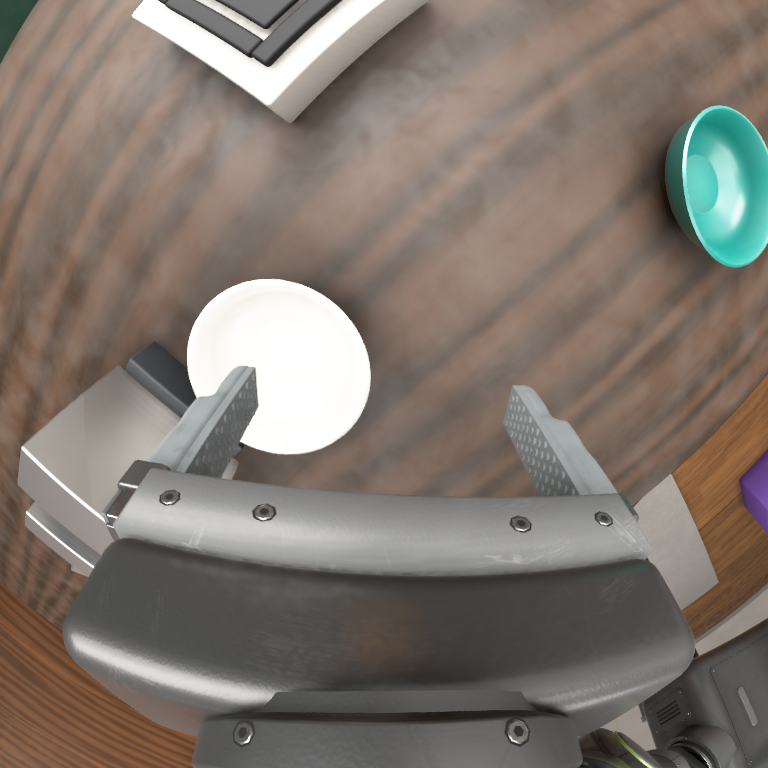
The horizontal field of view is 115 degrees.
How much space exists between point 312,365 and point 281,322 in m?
0.035

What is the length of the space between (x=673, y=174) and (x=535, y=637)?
254 mm

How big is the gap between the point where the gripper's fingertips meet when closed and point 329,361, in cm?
8.8

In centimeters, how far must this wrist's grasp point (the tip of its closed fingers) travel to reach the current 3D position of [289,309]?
9.9

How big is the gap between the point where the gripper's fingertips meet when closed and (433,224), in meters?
0.116

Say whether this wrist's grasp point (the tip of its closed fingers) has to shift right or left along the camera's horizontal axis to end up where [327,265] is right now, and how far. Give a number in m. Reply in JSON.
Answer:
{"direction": "left", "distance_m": 0.035}

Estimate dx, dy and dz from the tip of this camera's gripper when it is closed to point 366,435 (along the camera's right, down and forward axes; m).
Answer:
(-0.013, 0.033, 0.116)

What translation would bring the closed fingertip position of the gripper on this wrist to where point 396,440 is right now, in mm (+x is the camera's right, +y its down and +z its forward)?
(9, 37, 118)

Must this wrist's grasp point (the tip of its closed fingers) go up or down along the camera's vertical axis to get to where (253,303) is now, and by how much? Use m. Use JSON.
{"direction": "up", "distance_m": 0.054}

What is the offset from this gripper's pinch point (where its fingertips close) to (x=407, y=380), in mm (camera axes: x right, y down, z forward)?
(16, -8, 96)

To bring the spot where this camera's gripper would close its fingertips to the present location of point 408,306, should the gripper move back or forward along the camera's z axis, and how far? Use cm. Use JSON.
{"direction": "forward", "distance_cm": 7.3}

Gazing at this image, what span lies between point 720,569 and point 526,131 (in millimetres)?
3217

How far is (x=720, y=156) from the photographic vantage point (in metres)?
0.166

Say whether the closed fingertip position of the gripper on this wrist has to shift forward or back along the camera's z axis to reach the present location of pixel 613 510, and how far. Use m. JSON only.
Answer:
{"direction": "back", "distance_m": 0.091}

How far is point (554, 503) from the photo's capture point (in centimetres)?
7.5

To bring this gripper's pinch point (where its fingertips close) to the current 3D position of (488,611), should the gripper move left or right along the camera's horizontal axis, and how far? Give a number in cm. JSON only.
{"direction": "right", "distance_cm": 1.6}

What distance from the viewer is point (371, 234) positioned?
21.7 cm

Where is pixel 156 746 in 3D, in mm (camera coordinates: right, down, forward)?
(-979, 1561, 896)

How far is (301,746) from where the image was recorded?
27 millimetres

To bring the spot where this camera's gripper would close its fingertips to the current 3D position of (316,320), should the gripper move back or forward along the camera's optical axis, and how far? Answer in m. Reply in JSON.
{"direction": "forward", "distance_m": 0.066}
